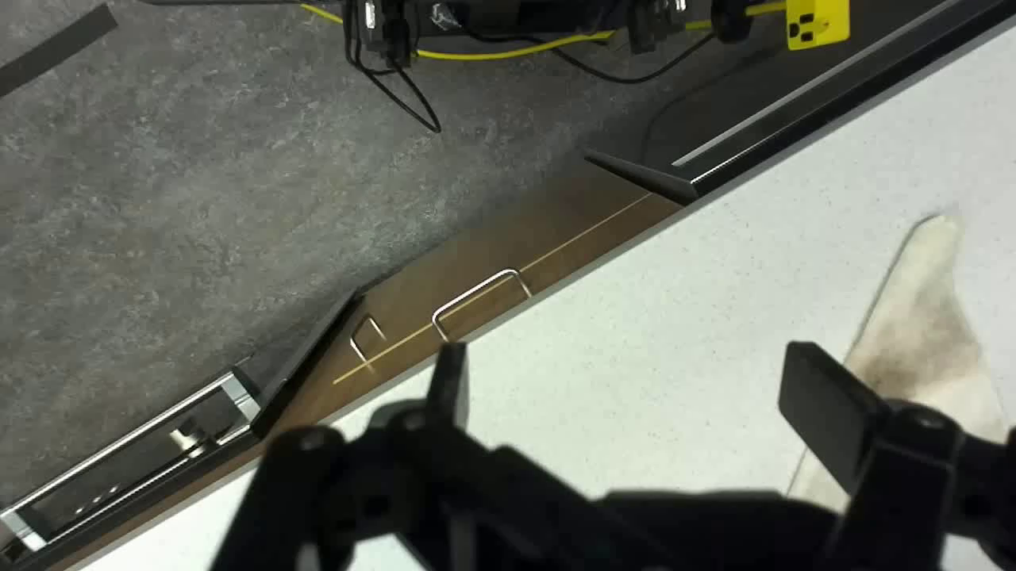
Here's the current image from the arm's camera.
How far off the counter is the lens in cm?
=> 48.1 centimetres
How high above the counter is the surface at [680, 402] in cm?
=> 0.0 centimetres
